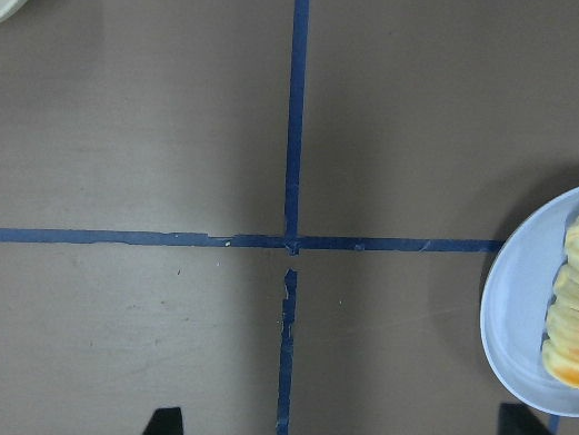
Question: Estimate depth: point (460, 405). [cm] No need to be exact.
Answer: Roughly 44 centimetres from the viewpoint.

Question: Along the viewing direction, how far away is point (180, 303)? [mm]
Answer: The camera is 396 millimetres from point (180, 303).

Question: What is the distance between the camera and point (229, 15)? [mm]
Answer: I'd estimate 349 millimetres.

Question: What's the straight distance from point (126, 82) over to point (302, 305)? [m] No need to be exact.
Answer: Just about 0.21 metres.

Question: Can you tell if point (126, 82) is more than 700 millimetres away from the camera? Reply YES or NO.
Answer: NO

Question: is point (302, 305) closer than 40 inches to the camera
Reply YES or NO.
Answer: YES

